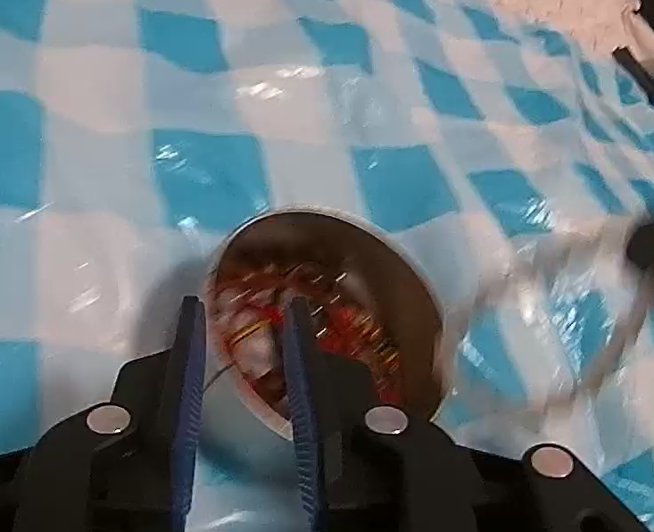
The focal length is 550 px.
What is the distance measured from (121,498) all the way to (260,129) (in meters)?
0.232

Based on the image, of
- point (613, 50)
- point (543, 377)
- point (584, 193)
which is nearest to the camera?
point (543, 377)

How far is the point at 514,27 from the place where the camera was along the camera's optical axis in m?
0.537

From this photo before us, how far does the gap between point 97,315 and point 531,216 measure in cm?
28.4

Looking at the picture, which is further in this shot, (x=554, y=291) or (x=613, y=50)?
(x=613, y=50)

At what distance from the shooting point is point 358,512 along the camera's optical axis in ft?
0.251

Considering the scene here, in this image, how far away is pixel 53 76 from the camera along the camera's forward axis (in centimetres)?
22.8

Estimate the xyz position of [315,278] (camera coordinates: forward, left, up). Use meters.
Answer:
(0.230, 0.005, -0.005)

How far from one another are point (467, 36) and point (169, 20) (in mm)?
301

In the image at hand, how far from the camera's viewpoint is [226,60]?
301 millimetres

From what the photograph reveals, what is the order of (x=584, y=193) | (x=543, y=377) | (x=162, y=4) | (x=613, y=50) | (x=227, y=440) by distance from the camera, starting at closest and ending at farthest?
1. (x=227, y=440)
2. (x=543, y=377)
3. (x=162, y=4)
4. (x=584, y=193)
5. (x=613, y=50)

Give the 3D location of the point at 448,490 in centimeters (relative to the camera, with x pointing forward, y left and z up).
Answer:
(7.4, -1.8, -3.3)

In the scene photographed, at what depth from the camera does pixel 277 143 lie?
27.9 cm

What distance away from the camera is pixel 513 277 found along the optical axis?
29.7cm

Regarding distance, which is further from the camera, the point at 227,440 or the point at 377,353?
the point at 377,353

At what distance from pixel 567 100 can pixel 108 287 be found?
460mm

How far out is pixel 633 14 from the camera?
85.8 centimetres

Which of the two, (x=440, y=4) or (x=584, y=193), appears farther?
(x=440, y=4)

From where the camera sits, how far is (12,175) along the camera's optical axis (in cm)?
18.9

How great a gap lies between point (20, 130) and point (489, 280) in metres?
0.238

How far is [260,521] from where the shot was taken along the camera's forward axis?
18.4cm

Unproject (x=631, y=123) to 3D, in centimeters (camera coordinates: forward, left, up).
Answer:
(63.4, -41.1, 16.7)

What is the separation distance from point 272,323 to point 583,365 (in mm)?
206
